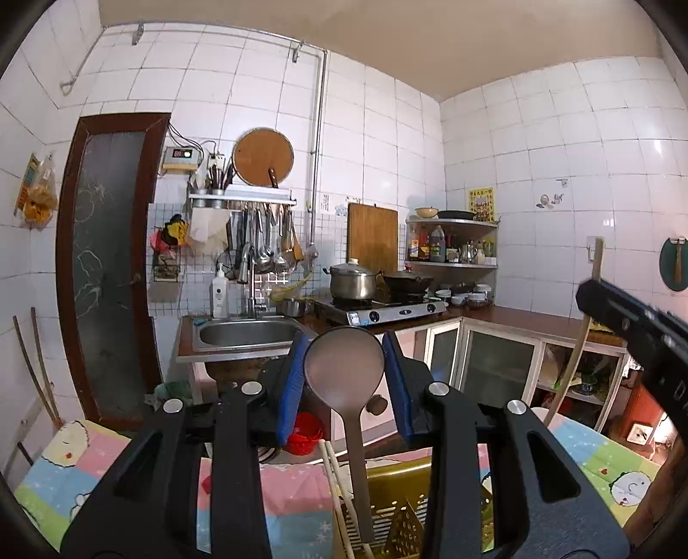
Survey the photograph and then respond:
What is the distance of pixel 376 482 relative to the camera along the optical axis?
176 mm

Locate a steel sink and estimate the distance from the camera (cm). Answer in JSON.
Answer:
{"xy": [245, 333], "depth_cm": 107.2}

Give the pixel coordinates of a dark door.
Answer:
[108, 258]

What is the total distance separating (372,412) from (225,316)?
923 mm

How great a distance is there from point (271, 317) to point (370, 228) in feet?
2.914

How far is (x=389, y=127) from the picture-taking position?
1863 millimetres

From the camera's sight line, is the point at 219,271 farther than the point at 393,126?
No

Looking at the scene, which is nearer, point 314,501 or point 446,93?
point 314,501

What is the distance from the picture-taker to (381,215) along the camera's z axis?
183.7 cm

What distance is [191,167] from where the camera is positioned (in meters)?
1.136

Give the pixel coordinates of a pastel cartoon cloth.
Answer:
(65, 473)

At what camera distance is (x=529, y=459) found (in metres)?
0.041

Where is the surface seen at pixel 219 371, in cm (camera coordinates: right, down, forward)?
(-48.5, 38.0, 90.1)

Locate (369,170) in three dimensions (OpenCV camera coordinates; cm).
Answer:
(18.0, -72.6, 178.1)

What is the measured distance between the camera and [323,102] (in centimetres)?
152.0

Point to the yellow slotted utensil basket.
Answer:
[400, 503]

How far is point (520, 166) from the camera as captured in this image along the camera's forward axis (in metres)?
1.598

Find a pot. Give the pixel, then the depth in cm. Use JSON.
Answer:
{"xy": [353, 279], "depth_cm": 129.7}

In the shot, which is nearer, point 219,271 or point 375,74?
point 219,271

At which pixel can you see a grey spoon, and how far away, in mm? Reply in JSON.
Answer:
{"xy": [356, 447], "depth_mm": 91}

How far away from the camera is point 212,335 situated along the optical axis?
1001mm

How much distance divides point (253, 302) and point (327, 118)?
1.273 metres

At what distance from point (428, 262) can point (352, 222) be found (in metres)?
0.649
